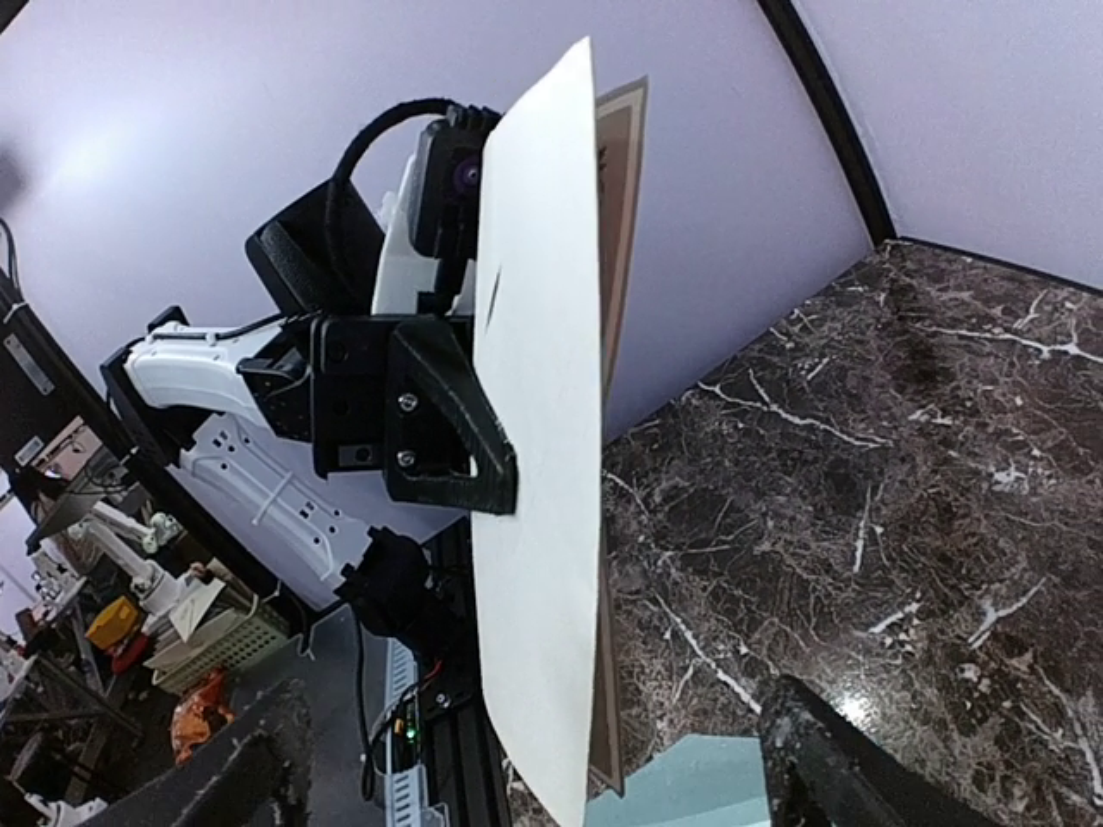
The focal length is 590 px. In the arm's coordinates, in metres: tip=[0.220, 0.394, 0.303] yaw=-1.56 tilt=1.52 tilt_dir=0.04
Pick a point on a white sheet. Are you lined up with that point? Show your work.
White sheet: pixel (538, 285)
Spot straight below the gripper: below the picture
Offset right in the picture ≈ 0.027 m
Offset up in the picture ≈ 0.079 m
Picture right, in the arm's axes = (cos(yaw), sin(yaw)) = (cos(-1.56), sin(-1.56)) = (0.011, -1.000)
Picture up, in the arm's axes = (-sin(yaw), cos(yaw)) = (1.000, 0.011)
Move = offset right × picture right + offset up × picture up = 0.027 × (0.011, -1.000) + 0.079 × (1.000, 0.011) = (0.079, -0.026) m
New position = tip + move = (0.220, 0.394) + (0.079, -0.026) = (0.299, 0.368) m
Distance to move = √(0.079² + (-0.026)²) = 0.083 m
Lined up (within 0.02 m)? 0.083 ≥ 0.02, so no
